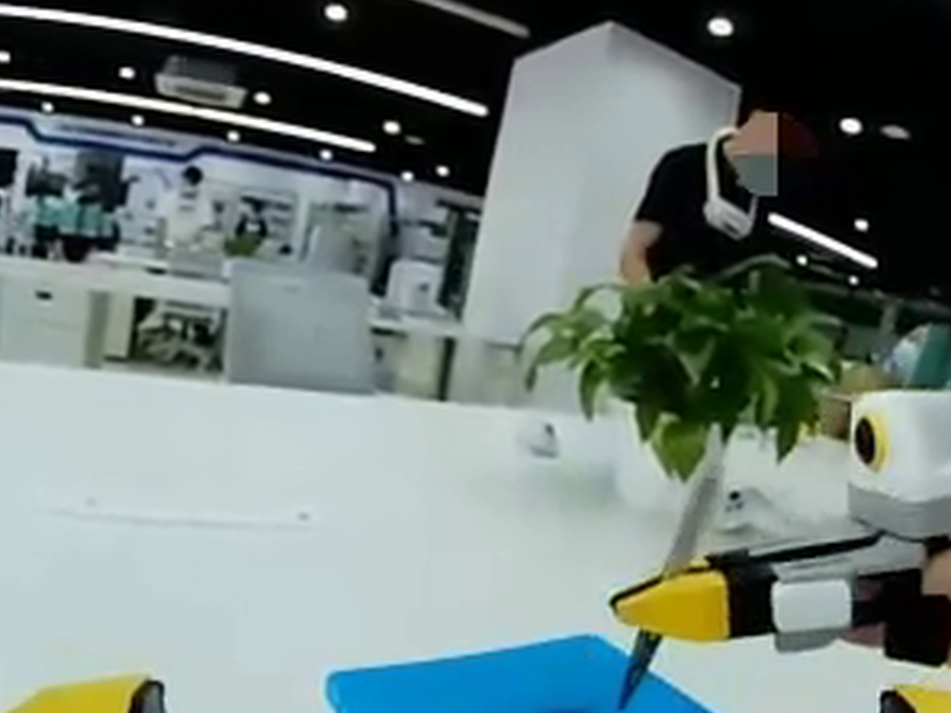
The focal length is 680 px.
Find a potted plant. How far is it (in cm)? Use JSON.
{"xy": [708, 354], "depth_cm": 71.1}
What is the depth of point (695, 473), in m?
0.780
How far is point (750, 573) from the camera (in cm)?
26.6
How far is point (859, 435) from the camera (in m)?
0.288
